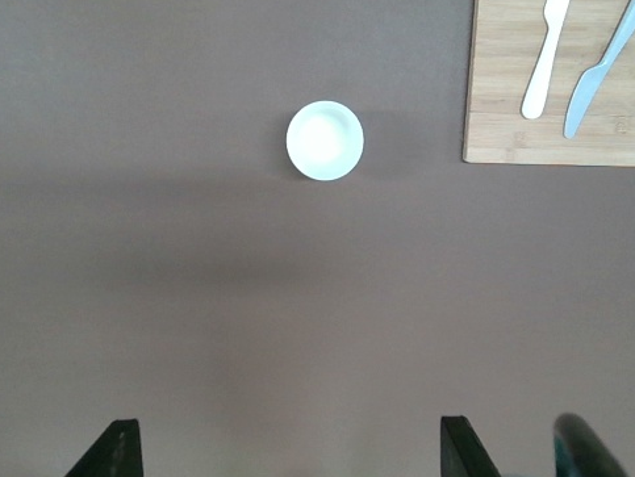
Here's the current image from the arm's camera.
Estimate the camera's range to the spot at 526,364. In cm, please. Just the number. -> 63.7
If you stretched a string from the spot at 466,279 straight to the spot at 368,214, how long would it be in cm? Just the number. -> 14.3
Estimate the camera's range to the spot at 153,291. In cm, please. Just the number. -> 63.0
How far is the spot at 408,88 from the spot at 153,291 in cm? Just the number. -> 38.7
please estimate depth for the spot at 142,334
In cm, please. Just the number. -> 64.5
